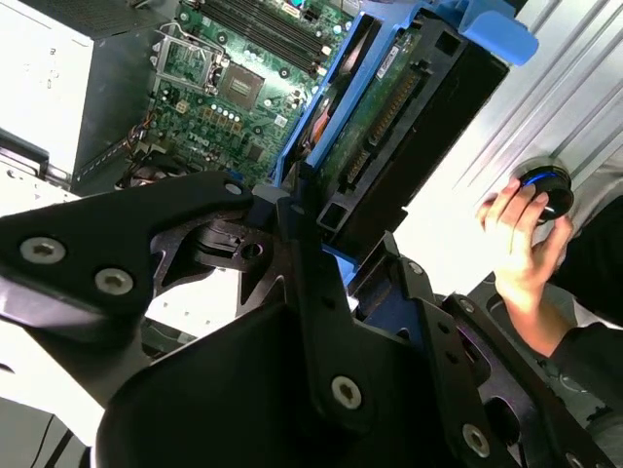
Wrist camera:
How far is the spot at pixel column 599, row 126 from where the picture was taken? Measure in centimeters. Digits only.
44.2
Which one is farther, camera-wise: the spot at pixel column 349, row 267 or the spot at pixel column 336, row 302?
spot at pixel column 349, row 267
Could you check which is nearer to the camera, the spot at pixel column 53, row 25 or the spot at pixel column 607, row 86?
spot at pixel column 53, row 25
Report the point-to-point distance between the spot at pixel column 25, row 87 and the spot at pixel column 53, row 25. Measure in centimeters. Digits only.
6.1
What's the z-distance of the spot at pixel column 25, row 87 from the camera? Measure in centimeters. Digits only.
31.5
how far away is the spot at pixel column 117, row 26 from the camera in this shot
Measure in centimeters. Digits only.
33.3
